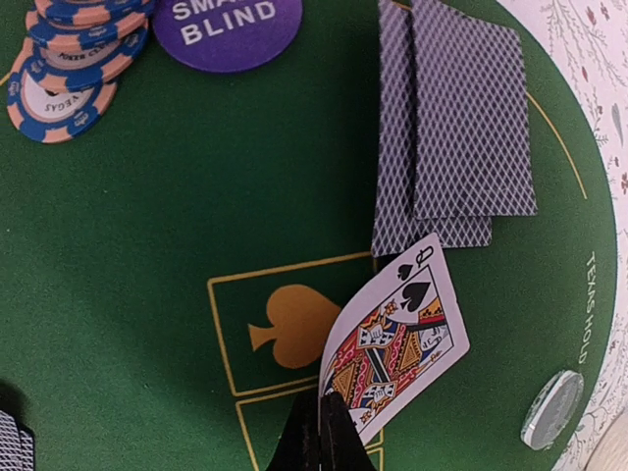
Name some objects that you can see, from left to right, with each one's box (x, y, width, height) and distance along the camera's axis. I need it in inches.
1. blue and orange poker chip: [26, 0, 129, 53], 2.4 in
2. blue and orange poker chip: [28, 21, 120, 72], 2.5 in
3. face-down playing card: [319, 235, 150, 209], 4.1 in
4. face-down playing card: [372, 0, 120, 257], 4.1 in
5. face-down playing card: [412, 0, 125, 219], 4.3 in

